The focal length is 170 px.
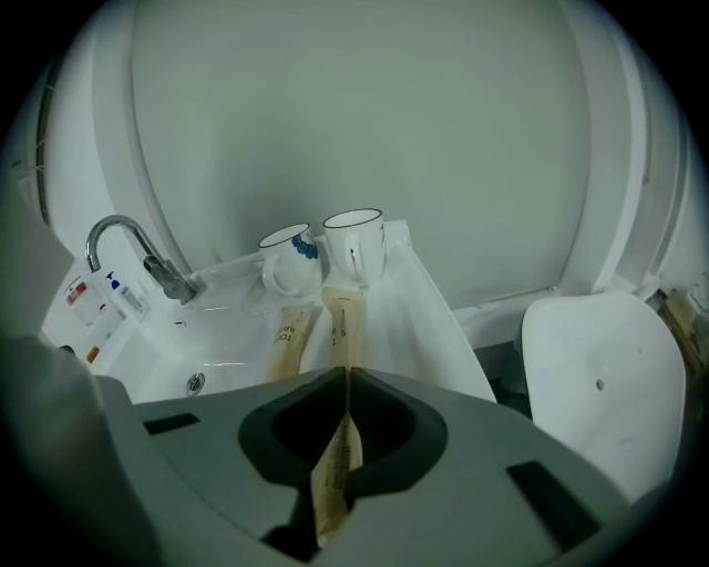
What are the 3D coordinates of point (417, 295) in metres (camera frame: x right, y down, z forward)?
(0.075, 0.012, 0.187)

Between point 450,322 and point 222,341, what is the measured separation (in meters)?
0.35

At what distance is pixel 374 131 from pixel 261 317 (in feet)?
1.41

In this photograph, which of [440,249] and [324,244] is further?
[440,249]

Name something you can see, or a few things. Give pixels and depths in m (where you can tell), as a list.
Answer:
- cup [355,246]: 0.188 m
- wrapped toothbrush [338,320]

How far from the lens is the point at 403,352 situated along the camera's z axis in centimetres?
14.2

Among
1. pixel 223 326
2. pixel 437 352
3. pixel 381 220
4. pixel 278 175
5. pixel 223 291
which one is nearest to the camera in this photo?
pixel 437 352

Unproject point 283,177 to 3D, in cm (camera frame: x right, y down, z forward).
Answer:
(-16.5, -25.6, 34.3)

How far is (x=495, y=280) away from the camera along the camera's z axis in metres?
0.49

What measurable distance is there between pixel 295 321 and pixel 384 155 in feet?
1.25

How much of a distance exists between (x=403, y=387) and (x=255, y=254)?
0.34m

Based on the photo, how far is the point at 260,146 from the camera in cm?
29.7

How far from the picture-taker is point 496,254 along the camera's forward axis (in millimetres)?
434

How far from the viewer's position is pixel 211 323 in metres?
0.27

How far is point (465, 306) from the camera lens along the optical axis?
559 millimetres

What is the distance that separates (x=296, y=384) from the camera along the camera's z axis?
82 mm

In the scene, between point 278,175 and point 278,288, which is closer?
point 278,288

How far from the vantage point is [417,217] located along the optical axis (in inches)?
15.46
